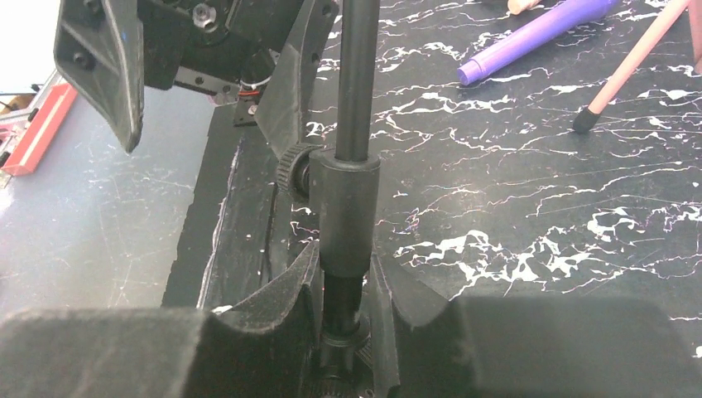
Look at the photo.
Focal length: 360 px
the spot at (27, 276) depth (cm):
48.3
the spot at (165, 168) distance from lens (cm):
52.9
the spot at (132, 79) depth (from camera) (cm):
16.3
d_depth(the spot at (32, 80), the spot at (677, 174)) (cm):
137.8
the spot at (132, 79) ↔ the spot at (677, 174) distance (cm):
46.0
nearer of the spot at (305, 273) and the spot at (483, 133):
spot at (305, 273)
the spot at (27, 276)–the spot at (483, 133) distance (cm):
62.9
